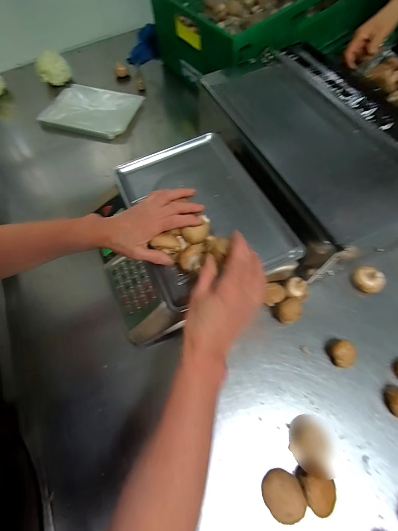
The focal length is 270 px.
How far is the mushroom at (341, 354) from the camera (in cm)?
44.5
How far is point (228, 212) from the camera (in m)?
0.476
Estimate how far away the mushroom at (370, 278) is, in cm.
50.3
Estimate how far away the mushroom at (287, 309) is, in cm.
48.3
